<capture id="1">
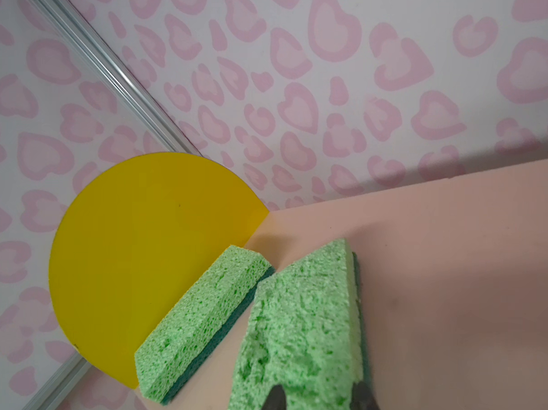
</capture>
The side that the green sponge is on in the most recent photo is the left.
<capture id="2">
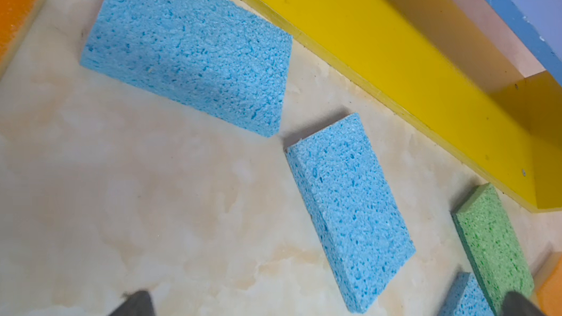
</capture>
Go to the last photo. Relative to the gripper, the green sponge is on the right.
